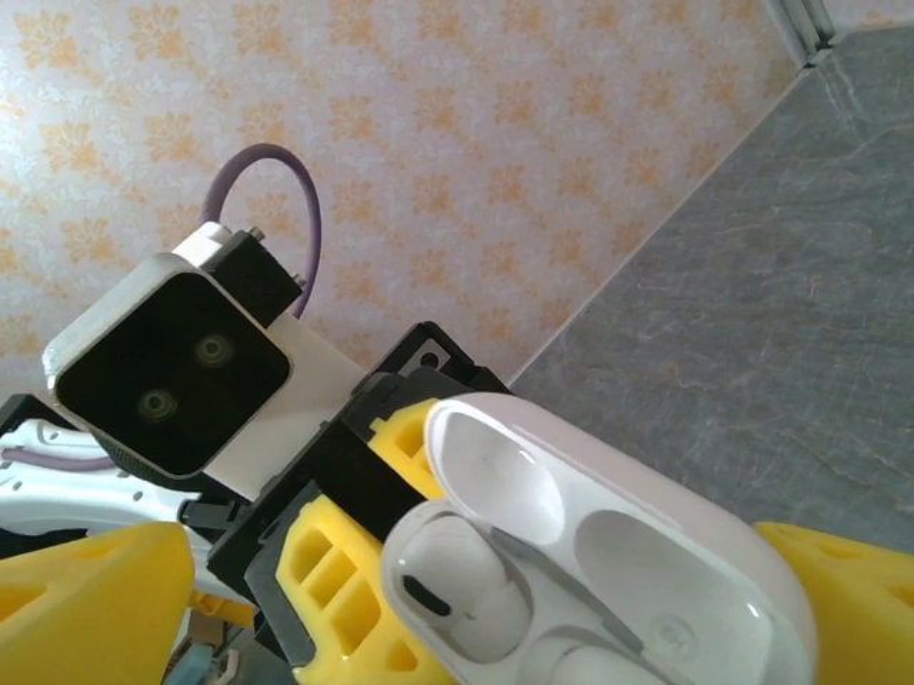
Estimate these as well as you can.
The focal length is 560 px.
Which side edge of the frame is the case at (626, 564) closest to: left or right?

right

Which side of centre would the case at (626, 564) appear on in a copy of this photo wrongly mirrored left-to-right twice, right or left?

right

